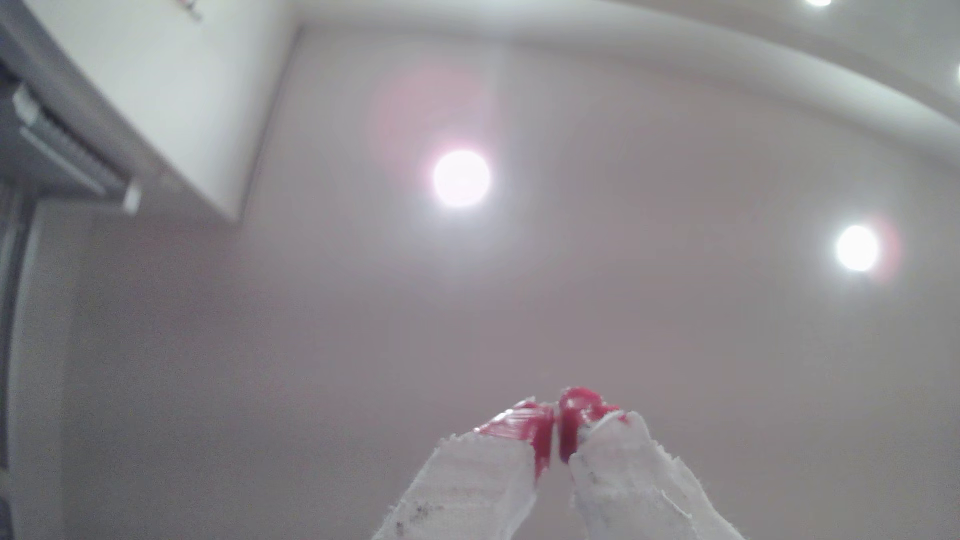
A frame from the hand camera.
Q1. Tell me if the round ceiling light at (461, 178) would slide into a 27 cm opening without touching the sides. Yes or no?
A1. Yes.

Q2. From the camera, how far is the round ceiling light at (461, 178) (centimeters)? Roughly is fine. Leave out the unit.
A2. 132

